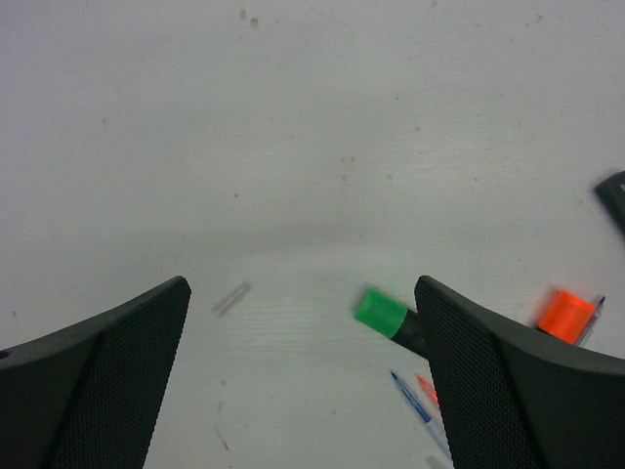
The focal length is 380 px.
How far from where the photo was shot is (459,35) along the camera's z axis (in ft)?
0.90

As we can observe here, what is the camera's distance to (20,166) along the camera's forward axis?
315 millimetres

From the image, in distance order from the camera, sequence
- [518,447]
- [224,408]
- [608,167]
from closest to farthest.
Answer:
[518,447]
[608,167]
[224,408]

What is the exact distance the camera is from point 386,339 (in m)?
0.30

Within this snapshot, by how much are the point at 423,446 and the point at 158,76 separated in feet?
1.18

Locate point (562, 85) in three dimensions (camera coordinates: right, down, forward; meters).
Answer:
(0.174, -0.109, 0.270)

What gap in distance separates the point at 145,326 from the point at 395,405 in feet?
0.80

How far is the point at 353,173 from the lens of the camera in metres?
0.29

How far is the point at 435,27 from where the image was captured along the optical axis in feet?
0.90

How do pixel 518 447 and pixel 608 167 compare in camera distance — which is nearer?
pixel 518 447

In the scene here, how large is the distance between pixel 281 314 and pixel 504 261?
0.17 m

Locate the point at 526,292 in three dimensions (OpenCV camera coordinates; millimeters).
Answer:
(156, 41, 284)

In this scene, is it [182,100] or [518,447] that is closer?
[518,447]

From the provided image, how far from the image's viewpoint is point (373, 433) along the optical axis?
0.997 feet

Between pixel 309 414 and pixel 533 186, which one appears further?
pixel 309 414

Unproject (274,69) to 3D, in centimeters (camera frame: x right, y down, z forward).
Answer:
(-3.3, -12.7, 28.8)

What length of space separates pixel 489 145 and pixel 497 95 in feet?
0.12

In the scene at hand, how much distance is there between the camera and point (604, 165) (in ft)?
0.89

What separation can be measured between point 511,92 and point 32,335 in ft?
1.43

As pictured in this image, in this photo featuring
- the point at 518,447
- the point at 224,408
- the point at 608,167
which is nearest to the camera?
the point at 518,447

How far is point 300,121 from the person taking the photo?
11.41 inches

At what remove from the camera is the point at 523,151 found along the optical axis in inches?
10.86

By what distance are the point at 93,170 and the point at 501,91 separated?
32.3 cm
